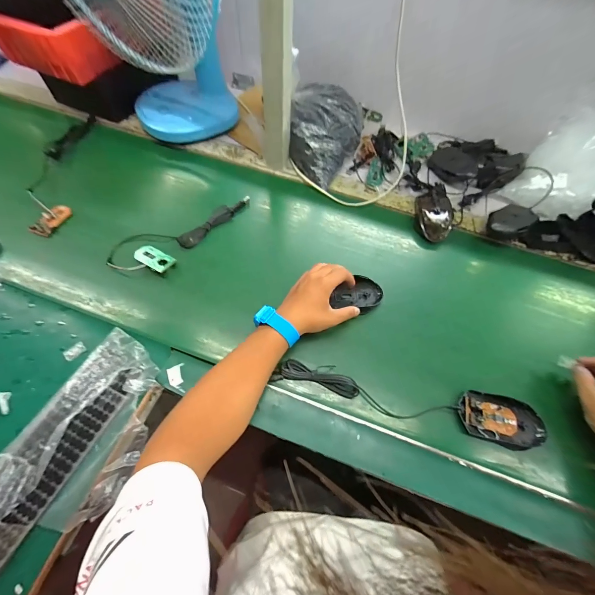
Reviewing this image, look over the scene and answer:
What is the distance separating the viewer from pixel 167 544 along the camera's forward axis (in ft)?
0.808

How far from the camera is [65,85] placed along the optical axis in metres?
0.652

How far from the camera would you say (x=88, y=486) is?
0.336m

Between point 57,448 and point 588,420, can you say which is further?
point 588,420

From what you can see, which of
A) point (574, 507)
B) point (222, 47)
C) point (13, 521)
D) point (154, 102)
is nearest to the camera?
point (13, 521)

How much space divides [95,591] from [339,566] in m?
0.328

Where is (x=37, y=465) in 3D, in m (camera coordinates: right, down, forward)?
(-0.305, 0.197, 0.335)

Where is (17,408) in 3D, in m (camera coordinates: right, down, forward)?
(-0.367, 0.145, 0.374)

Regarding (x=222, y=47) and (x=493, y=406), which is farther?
(x=222, y=47)

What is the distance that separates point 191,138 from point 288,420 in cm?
61.6

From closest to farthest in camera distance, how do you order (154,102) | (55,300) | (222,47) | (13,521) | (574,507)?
(13,521) < (574,507) < (55,300) < (154,102) < (222,47)

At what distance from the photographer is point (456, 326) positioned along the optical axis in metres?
0.519

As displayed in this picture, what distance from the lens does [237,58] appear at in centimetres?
72.5

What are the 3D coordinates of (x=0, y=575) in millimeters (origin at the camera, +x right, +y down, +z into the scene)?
(-308, 288, 297)

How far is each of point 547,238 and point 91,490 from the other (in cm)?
83.9

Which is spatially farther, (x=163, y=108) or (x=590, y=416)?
(x=163, y=108)

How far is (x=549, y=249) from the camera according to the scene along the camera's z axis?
1.858ft

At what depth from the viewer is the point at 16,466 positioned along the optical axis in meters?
0.328

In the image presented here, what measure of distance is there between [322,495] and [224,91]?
85.2 centimetres

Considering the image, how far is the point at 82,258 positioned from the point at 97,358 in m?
0.293

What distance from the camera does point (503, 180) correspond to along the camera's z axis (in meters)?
0.589

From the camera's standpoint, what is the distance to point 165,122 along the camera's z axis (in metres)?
0.618

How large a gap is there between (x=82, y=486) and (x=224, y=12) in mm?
926
